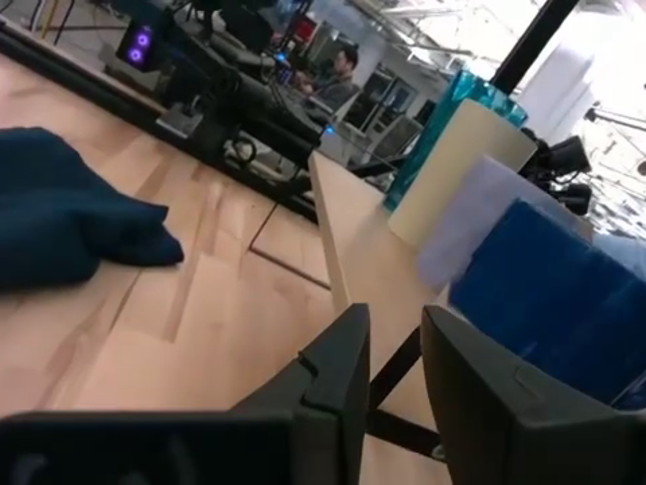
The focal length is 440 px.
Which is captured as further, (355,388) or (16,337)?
(16,337)

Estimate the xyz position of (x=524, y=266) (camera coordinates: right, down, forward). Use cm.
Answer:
(10.8, 1.3, 22.6)

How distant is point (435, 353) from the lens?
0.09 meters

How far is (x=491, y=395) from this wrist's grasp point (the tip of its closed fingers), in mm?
46

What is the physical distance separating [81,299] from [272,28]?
57.6 centimetres

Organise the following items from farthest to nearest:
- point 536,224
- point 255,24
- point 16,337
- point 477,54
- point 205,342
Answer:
point 477,54, point 255,24, point 205,342, point 16,337, point 536,224

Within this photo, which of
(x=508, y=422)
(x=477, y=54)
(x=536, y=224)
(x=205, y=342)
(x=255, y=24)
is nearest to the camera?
(x=508, y=422)

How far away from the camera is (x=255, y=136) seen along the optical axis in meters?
0.79

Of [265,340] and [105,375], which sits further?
[265,340]

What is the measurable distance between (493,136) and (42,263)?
35.5 centimetres

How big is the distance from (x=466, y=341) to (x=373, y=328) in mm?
151

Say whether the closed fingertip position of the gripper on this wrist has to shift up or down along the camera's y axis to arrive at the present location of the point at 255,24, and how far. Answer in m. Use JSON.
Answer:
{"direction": "up", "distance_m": 0.385}

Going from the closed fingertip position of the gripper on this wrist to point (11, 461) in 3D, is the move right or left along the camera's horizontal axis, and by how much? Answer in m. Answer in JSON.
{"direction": "left", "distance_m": 0.044}

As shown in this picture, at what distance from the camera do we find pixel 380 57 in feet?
12.04

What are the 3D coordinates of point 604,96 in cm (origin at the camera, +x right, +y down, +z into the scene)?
(255.4, -132.4, 373.6)

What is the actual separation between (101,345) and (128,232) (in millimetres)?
114

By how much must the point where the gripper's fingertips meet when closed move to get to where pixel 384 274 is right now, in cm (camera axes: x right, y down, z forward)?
(2.3, 0.1, 18.8)

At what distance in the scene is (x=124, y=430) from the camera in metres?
0.04

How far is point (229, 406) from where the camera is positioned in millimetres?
332

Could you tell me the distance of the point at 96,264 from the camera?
357mm

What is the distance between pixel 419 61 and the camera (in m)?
3.77

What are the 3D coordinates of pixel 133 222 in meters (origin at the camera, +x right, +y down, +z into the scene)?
(-0.164, -0.017, 0.394)

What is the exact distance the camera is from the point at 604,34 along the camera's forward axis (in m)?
3.55

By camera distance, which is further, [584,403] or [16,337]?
[16,337]

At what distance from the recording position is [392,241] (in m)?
0.37

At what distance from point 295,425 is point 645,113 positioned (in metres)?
4.71

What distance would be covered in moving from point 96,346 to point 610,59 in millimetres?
4557
